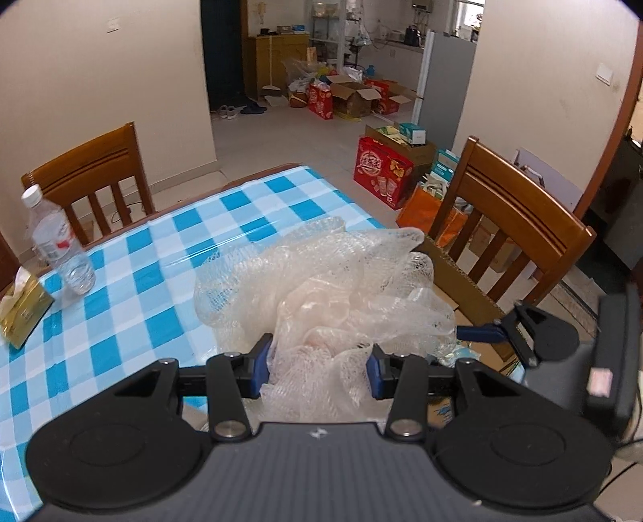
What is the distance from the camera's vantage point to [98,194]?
1.526 meters

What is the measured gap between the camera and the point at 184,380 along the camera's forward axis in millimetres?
85

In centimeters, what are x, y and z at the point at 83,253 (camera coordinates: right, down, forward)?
(-40.7, -2.6, 40.2)

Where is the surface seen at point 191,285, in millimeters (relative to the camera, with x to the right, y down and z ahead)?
(-204, 26, 448)

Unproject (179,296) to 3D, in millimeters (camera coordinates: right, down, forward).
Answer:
(-218, 44, 432)

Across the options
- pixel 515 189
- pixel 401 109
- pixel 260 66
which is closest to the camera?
pixel 515 189

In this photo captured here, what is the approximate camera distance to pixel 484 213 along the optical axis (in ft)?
2.104

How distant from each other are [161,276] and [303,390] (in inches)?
16.98

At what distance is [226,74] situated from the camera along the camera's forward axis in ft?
9.965

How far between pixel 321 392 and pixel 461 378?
0.058m

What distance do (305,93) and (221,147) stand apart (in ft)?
4.606

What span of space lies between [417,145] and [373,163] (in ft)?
0.991

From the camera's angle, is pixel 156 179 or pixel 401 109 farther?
pixel 401 109

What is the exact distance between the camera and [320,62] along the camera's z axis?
3142mm

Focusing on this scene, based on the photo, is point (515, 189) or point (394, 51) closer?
point (515, 189)

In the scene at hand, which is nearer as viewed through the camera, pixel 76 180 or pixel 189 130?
pixel 76 180

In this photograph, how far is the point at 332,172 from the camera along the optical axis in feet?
6.825

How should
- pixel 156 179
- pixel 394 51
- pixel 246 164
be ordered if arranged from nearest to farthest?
pixel 156 179
pixel 246 164
pixel 394 51

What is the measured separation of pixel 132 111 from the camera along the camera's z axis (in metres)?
1.405

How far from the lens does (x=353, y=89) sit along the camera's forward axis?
261.2cm

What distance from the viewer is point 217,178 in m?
1.997

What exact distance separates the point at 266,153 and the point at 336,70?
1.847 m

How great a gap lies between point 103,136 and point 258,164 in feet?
5.185
